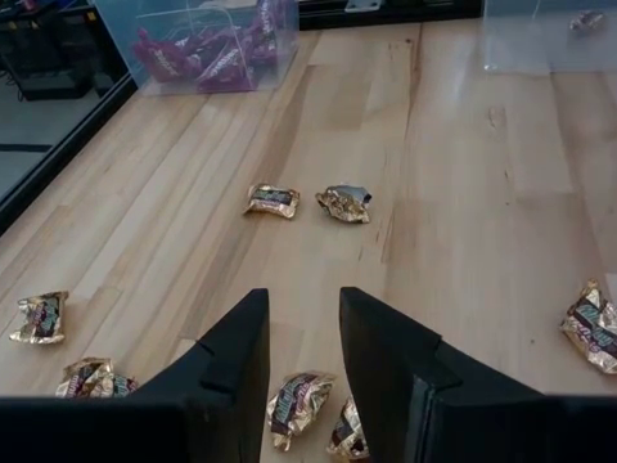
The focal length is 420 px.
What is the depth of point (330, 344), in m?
0.278
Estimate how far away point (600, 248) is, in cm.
28.7
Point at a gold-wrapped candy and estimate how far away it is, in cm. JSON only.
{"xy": [606, 333], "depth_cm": 23.5}
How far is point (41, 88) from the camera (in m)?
2.727
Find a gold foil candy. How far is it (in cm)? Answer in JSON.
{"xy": [293, 405], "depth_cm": 23.7}
